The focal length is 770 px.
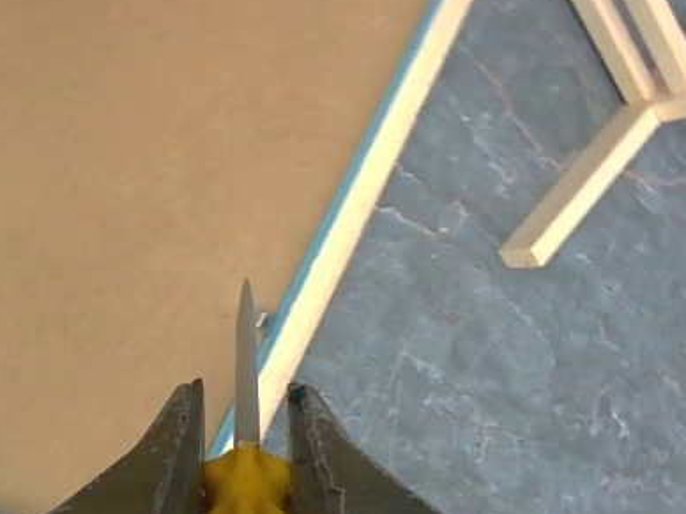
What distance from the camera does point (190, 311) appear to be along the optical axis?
308 millimetres

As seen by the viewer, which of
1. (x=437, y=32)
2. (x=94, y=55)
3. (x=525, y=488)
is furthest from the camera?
(x=525, y=488)

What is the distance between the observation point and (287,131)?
1.103 feet

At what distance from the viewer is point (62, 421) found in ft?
0.908

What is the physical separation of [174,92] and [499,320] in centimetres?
20.9

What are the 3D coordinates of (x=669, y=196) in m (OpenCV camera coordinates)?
(0.196, -0.035, 0.493)

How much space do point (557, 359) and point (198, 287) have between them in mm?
222

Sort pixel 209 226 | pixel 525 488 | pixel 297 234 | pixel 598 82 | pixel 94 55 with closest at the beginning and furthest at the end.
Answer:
pixel 94 55
pixel 209 226
pixel 297 234
pixel 525 488
pixel 598 82

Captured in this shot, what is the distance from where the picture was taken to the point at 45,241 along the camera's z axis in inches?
10.87

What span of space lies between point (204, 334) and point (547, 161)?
0.737ft

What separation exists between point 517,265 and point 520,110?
0.084m

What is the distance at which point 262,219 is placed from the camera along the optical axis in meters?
0.328

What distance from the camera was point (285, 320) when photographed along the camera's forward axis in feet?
1.095

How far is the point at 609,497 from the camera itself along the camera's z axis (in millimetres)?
457

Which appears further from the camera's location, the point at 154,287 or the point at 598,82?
the point at 598,82

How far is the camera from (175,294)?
30.5 cm

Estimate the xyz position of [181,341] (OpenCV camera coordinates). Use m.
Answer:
(-0.066, 0.035, 0.305)

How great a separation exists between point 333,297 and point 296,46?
0.113 m

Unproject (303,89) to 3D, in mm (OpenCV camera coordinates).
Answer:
(-19, -73, 342)

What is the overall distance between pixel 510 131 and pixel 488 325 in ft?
0.339

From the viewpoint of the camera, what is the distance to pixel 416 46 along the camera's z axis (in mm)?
378

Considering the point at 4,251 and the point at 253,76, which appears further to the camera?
the point at 253,76

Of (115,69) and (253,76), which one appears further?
(253,76)
